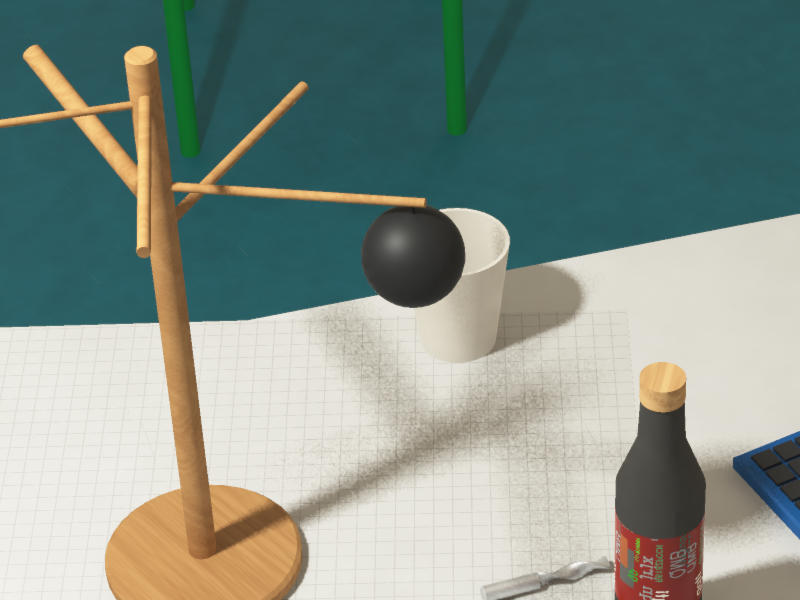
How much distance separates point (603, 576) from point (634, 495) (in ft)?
0.535

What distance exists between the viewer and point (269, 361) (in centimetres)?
214.0

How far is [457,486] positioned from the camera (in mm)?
2019

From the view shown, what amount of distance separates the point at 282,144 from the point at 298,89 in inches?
78.85

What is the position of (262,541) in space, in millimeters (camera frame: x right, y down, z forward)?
(-99, 174, 1963)

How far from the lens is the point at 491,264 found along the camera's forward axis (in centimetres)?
206.6

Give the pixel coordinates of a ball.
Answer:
[413,256]

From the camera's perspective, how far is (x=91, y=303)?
3609 mm

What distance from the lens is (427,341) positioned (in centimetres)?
212.6

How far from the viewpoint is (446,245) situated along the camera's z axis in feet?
5.613

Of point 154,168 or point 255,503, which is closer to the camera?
point 154,168

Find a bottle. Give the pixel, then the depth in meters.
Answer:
(660, 498), 1.785 meters

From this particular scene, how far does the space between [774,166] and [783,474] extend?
72.03 inches

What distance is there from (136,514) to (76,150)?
1.943 metres

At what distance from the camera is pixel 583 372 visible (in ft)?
6.931

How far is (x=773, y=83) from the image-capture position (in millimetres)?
3931

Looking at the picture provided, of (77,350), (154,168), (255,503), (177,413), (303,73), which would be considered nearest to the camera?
(154,168)

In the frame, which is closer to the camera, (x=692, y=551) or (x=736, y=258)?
(x=692, y=551)

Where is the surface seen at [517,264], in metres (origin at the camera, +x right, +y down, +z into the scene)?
(0.157, -0.047, 3.633)
